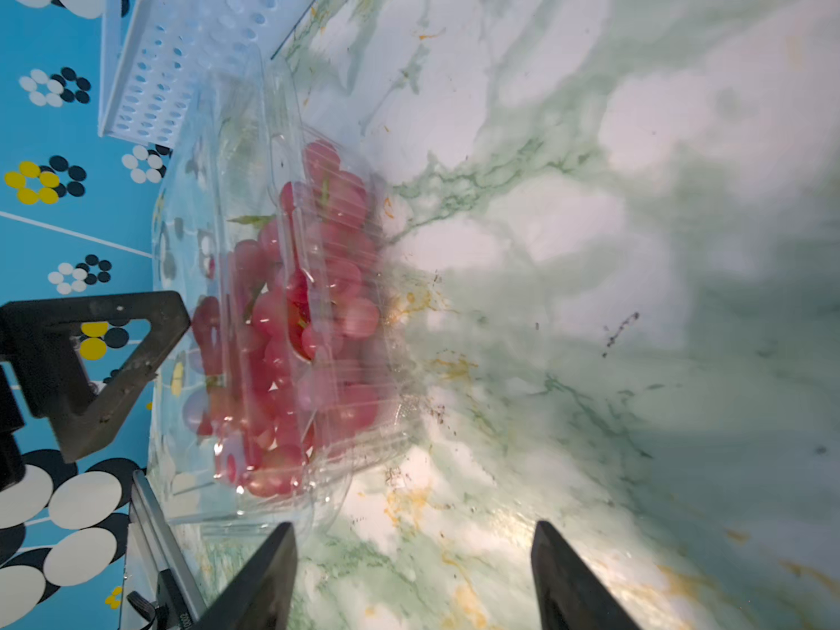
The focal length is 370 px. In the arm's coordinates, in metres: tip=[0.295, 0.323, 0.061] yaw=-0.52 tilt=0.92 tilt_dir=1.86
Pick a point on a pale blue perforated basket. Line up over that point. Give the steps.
Pale blue perforated basket: at (179, 38)
Going straight down, the gripper lands at: (506, 498)
Offset right in the image ~ -0.201 m
Offset up in the image ~ 0.249 m
Image right, in the arm's axes = (cos(yaw), sin(yaw)) = (cos(-0.52), sin(-0.52)) = (0.868, -0.497)
Image up, in the arm's axes = (-sin(yaw), cos(yaw)) = (0.497, 0.868)
Move = offset right * image right + offset up * image up = -0.201 * (0.868, -0.497) + 0.249 * (0.497, 0.868) = (-0.051, 0.316) m
Target = tip + move = (0.295, 0.323) + (-0.051, 0.316) = (0.244, 0.639) m
Distance to move = sqrt((-0.051)**2 + 0.316**2) = 0.320 m
Lined up to begin with (within 0.02 m)? 0.320 >= 0.02, so no
